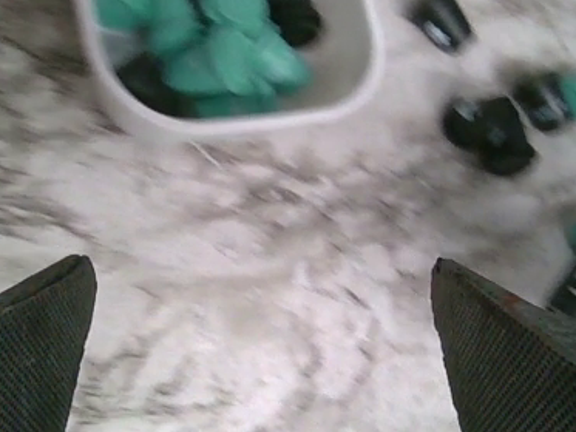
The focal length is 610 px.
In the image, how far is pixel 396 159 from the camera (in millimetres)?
410

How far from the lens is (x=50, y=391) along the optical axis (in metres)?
0.118

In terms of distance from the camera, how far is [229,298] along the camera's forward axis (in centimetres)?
34.4

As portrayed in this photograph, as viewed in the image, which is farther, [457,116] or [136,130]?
[457,116]

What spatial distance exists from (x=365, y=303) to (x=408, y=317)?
3.3cm

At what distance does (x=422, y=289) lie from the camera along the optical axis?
0.400 metres

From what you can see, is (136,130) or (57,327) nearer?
(57,327)

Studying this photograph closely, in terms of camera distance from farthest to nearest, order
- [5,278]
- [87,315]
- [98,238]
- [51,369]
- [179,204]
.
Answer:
[179,204]
[98,238]
[5,278]
[87,315]
[51,369]

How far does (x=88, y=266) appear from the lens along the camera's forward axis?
143mm

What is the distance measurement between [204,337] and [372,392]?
111 millimetres

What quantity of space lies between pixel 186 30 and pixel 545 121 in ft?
0.914

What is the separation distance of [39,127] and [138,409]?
15.8 cm

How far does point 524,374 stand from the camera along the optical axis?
9.8 centimetres

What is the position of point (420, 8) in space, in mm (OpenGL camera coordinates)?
(93, 145, -420)

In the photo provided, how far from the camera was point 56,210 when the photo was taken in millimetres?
314

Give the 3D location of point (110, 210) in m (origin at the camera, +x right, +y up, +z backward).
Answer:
(-0.097, 0.003, -0.325)

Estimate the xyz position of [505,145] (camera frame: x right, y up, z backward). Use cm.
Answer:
(14.9, 4.8, -41.7)

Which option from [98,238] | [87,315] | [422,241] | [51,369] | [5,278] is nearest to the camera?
[51,369]

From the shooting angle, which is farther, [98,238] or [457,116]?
[457,116]

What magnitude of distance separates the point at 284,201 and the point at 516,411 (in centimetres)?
27.4

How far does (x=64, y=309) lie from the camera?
0.413ft

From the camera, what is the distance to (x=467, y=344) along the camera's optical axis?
0.125 meters

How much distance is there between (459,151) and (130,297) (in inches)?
9.89
